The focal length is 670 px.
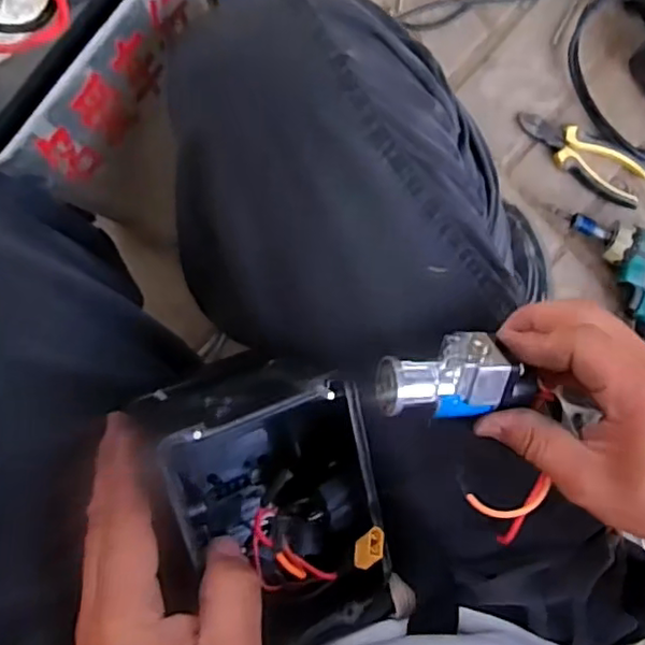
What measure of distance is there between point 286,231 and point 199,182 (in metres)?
0.049

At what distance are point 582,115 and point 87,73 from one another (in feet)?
1.804

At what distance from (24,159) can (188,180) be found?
68 mm

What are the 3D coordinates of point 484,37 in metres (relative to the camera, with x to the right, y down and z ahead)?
(0.173, -0.296, 0.693)

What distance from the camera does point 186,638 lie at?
274 mm

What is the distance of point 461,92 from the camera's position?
0.691m

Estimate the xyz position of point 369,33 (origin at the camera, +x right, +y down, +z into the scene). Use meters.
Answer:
(0.024, -0.128, 0.307)

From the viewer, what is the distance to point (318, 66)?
11.30 inches

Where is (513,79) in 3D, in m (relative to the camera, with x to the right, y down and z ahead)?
(0.206, -0.257, 0.696)

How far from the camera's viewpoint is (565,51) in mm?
684

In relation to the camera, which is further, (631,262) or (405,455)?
(631,262)

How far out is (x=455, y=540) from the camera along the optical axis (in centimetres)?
34.7

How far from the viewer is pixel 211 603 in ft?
0.933

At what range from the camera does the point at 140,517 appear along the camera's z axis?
0.284m

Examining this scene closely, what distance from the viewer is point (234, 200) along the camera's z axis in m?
0.313

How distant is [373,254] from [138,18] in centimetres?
14.8

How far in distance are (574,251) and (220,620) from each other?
1.901 feet

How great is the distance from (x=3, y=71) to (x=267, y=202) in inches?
4.48

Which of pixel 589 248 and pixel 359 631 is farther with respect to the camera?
pixel 589 248

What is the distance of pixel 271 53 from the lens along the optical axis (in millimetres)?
291
